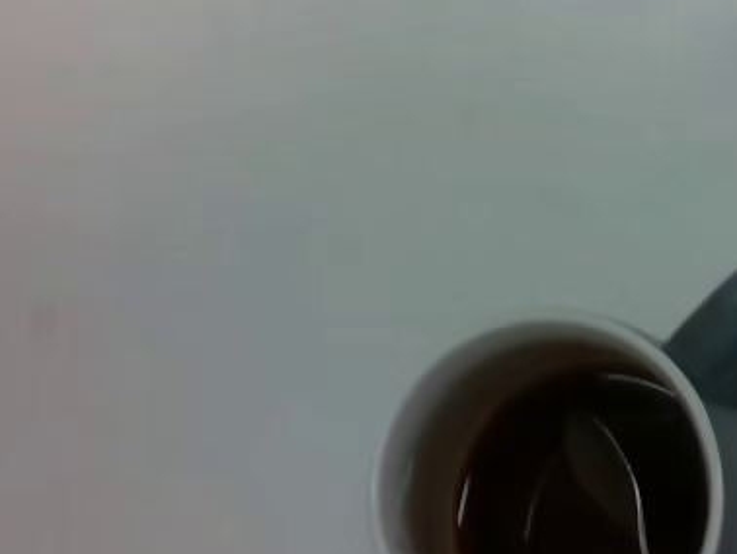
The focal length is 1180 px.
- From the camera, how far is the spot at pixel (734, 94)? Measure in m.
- Approx. 0.35 m.
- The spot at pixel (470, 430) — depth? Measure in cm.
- Approx. 31 cm.
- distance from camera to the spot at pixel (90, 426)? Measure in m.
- Approx. 0.40 m.
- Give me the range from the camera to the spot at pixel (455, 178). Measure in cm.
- Approx. 38 cm.
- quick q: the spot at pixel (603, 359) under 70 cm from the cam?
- Yep.
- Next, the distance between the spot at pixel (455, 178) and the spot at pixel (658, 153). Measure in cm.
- Approx. 6 cm.
